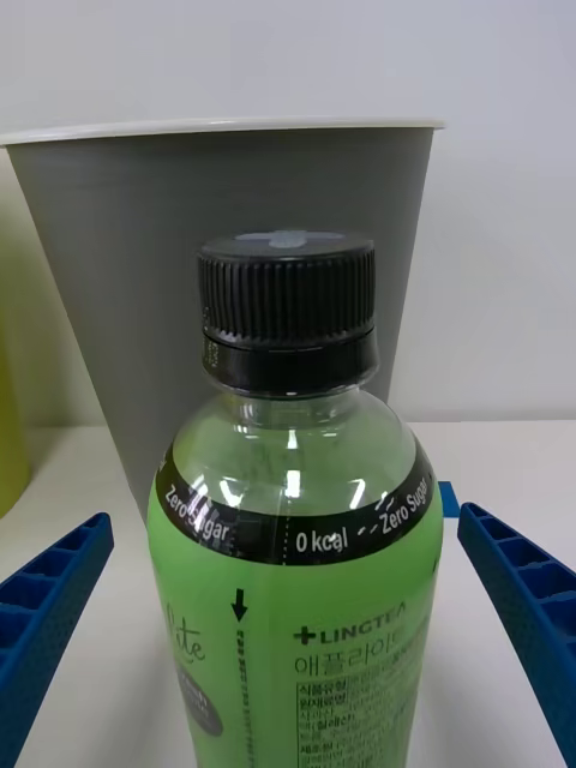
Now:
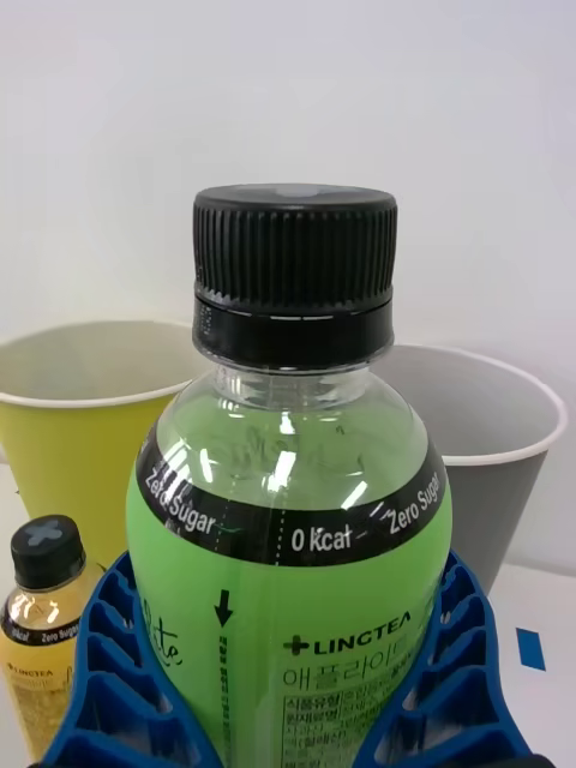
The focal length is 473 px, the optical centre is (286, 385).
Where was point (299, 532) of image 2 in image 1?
moved
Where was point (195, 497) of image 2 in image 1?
moved
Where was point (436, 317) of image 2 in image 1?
[268, 89]
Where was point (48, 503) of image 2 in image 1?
out of view
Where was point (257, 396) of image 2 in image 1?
moved
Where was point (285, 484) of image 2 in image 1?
moved
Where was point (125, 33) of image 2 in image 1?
out of view
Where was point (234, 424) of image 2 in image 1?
moved
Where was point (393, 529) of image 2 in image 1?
moved
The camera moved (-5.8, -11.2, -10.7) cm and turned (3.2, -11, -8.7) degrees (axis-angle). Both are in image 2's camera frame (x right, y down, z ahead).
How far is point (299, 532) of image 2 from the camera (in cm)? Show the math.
Match in image 1: it moved, so can't triangulate
Estimated depth ~ 11.1 cm
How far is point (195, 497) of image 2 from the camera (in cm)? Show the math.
Match in image 1: it moved, so can't triangulate
Estimated depth ~ 11.8 cm
